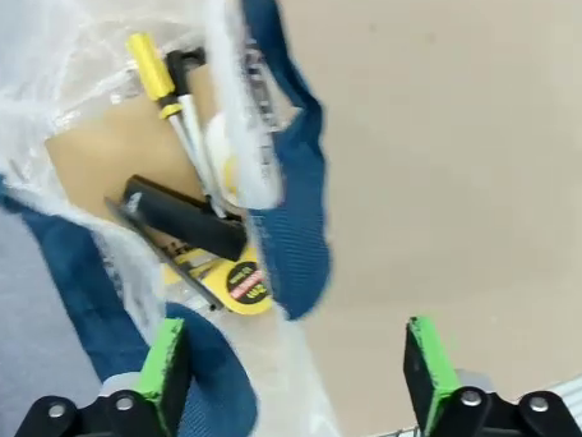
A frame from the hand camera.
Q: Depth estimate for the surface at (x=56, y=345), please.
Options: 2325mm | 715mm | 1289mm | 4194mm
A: 1289mm
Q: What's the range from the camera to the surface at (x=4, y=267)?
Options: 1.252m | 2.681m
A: 1.252m
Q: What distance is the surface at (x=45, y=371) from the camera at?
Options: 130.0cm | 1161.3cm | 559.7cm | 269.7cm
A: 130.0cm
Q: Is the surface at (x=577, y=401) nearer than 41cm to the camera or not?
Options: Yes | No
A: No
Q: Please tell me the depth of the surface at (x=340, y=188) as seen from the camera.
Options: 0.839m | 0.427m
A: 0.427m
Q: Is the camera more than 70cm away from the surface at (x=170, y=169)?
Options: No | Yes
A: No
